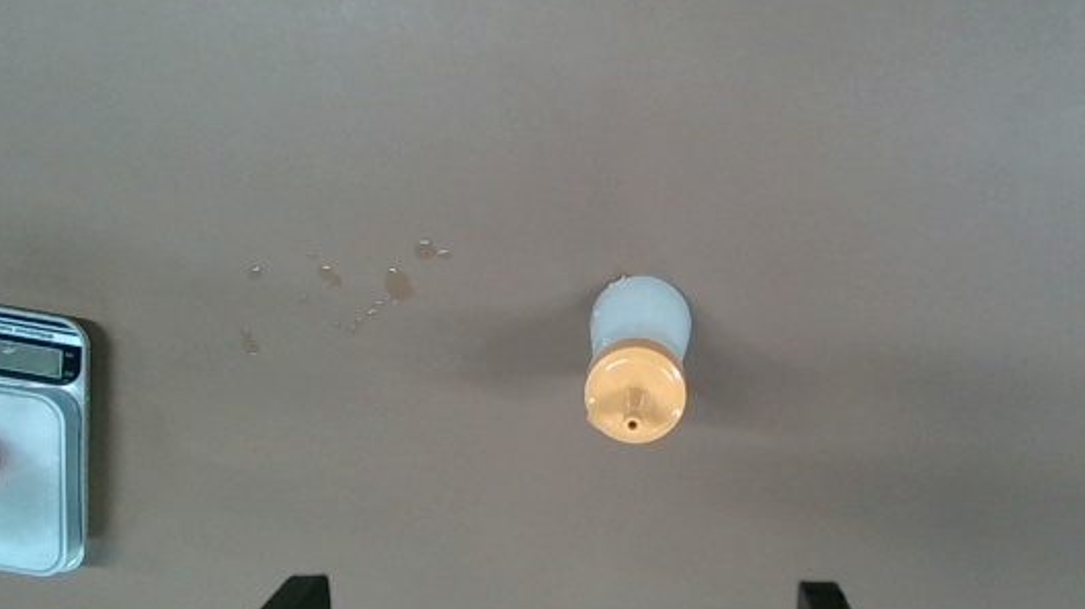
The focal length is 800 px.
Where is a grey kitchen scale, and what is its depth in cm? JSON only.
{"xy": [23, 357], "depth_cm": 56.8}
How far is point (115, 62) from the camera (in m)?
0.540
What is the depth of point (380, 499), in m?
0.605
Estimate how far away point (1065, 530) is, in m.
0.590
